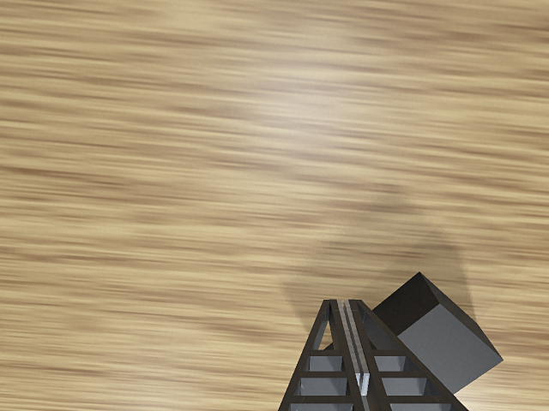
How far from the camera would you say the block seen at x=437, y=334 is?
=> 0.189 metres
Which has the larger depth value, the spot at x=377, y=57 or the spot at x=131, y=390?
=> The spot at x=131, y=390
Between the spot at x=89, y=400 and the spot at x=191, y=282, which is nearer the lens?
=> The spot at x=191, y=282
Work out how far the block seen at x=437, y=334 is from the spot at x=10, y=50.
=> 0.230 metres
Which is the closer of the two, the spot at x=10, y=50 or the spot at x=455, y=279?
=> The spot at x=10, y=50
